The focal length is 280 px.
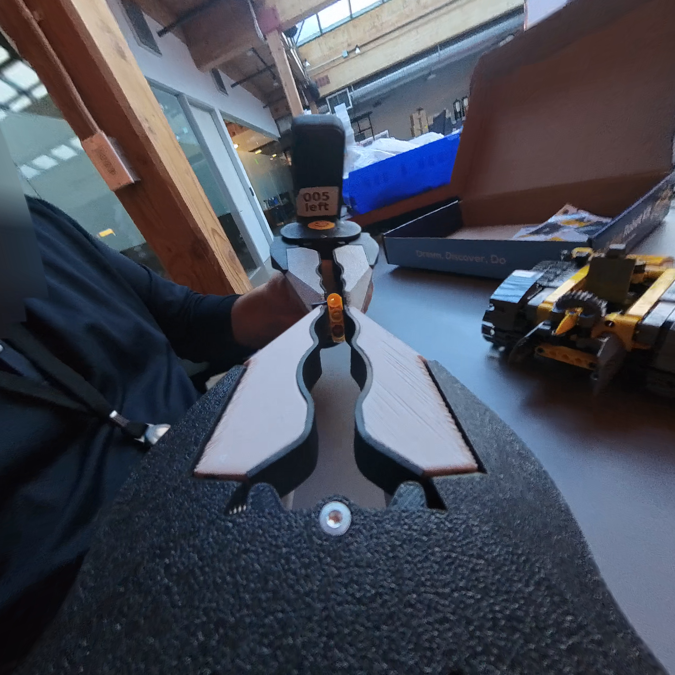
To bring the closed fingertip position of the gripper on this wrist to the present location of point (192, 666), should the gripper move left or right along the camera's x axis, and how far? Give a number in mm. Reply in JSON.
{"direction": "left", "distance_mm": 18}

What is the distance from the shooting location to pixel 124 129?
0.729 meters

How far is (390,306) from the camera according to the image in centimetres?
43.1

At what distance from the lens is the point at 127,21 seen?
2.946m

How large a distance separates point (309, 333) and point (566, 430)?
0.658 feet

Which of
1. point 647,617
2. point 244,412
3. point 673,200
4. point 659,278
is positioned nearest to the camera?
point 244,412

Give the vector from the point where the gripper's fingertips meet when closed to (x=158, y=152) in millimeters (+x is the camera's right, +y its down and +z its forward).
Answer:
(-481, -485, 609)

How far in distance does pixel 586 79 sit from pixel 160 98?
180.68 inches

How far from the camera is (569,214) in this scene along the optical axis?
0.453 metres

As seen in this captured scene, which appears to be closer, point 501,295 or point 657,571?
point 657,571

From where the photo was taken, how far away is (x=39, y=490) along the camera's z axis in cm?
20.3

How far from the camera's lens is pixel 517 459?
6.6 centimetres

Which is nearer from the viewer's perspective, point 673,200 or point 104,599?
point 104,599

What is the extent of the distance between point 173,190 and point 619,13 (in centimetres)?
95.1

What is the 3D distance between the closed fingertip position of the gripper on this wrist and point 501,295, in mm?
173

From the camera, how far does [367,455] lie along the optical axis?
0.072m

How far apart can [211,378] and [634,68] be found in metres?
0.813

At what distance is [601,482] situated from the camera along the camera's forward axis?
165 millimetres

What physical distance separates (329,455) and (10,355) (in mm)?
271

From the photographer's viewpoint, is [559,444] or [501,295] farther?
[501,295]

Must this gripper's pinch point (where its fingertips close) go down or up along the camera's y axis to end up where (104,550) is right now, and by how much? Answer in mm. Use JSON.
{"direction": "down", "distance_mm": 52}

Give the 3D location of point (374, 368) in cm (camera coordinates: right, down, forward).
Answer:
(1.2, 1.0, 9.3)

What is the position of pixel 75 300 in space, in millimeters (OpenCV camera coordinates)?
(-272, -38, 293)

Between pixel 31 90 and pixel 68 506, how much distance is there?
3.625m

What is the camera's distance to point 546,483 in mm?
62

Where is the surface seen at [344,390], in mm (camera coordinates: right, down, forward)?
(7, 57, 307)

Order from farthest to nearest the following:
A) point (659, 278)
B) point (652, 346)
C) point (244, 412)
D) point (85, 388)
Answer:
point (85, 388), point (659, 278), point (652, 346), point (244, 412)
